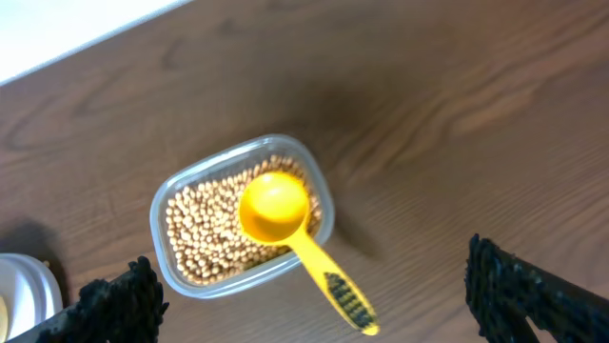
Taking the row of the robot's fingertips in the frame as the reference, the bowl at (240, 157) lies above it.
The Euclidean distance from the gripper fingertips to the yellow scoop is 0.186 meters.
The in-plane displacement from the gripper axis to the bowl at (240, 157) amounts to 0.059 meters left and 0.040 meters down.
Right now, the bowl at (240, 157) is 0.212 meters from the gripper tips.
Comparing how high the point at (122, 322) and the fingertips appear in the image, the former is lower.
